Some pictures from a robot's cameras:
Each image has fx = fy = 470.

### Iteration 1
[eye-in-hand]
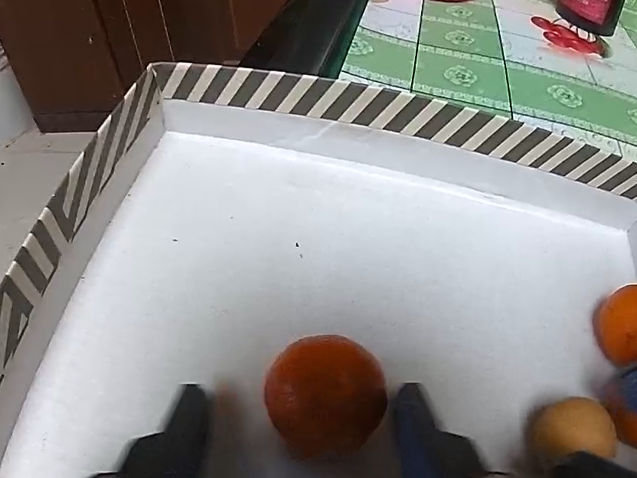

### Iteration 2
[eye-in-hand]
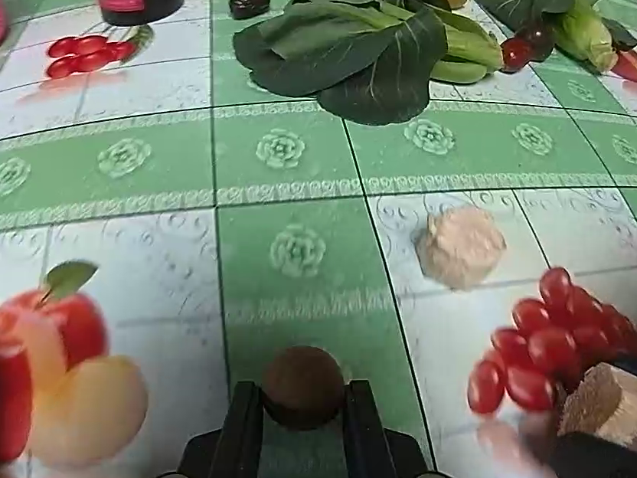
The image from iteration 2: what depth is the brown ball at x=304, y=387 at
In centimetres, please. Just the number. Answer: 11.3
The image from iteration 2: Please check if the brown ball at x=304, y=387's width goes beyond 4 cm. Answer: Nope.
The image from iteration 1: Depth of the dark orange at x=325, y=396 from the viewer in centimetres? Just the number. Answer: 11.1
